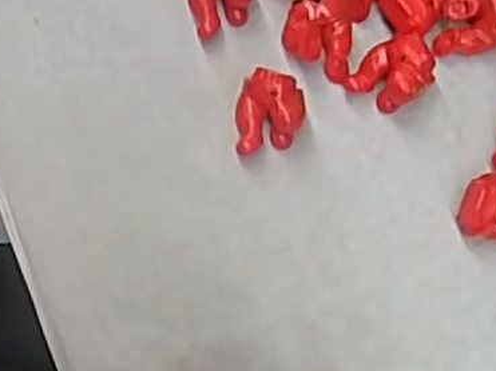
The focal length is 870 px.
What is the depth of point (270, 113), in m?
0.226
